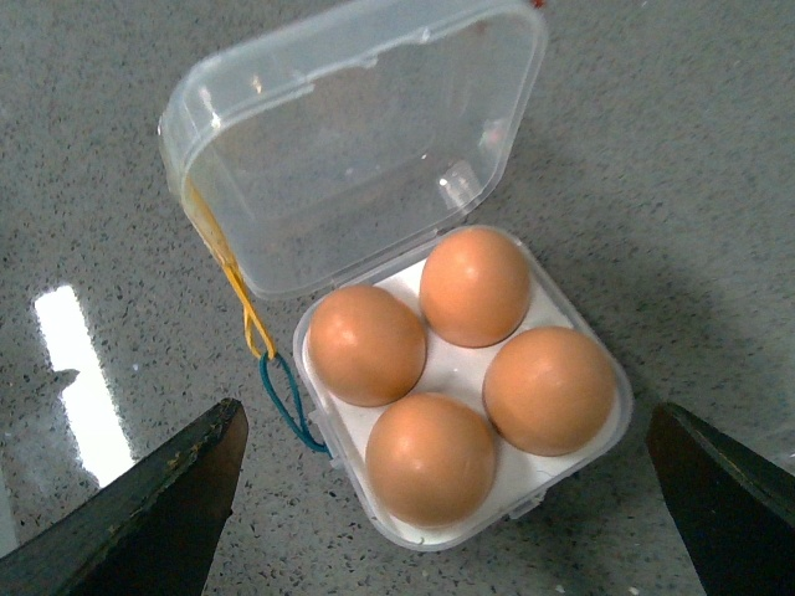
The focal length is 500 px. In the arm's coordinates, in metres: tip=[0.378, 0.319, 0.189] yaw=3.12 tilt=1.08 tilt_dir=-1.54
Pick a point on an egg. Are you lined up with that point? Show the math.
Egg: at (429, 458)
Where the gripper would land if lowered straight down: (438, 471)
Offset right in the picture ≈ -0.002 m
Offset up in the picture ≈ 0.004 m
Picture right, in the arm's axes = (cos(yaw), sin(yaw)) = (cos(3.12), sin(3.12)) = (-1.000, 0.022)
Picture up, in the arm's axes = (-sin(yaw), cos(yaw)) = (-0.022, -1.000)
Move = offset right · picture right + offset up · picture up = -0.002 · (-1.000, 0.022) + 0.004 · (-0.022, -1.000) = (0.002, -0.004) m
Target = tip + move = (0.378, 0.319) + (0.002, -0.004) = (0.380, 0.315) m
Length of the move = √(0.002² + (-0.004)²) = 0.004 m
Lined up (within 0.02 m)? 0.004 < 0.02, so yes
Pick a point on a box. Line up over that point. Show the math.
Box: at (437, 538)
Where the gripper would land if lowered straight down: (438, 471)
Offset right in the picture ≈ -0.001 m
Offset up in the picture ≈ -0.015 m
Picture right, in the arm's axes = (cos(yaw), sin(yaw)) = (cos(3.12), sin(3.12)) = (-1.000, 0.022)
Picture up, in the arm's axes = (-sin(yaw), cos(yaw)) = (-0.022, -1.000)
Move = offset right · picture right + offset up · picture up = -0.001 · (-1.000, 0.022) + (-0.015) · (-0.022, -1.000) = (0.001, 0.015) m
Target = tip + move = (0.378, 0.319) + (0.001, 0.015) = (0.379, 0.334) m
Length of the move = √(0.001² + 0.015²) = 0.015 m
Lined up to begin with (within 0.02 m)? 0.015 < 0.02, so yes
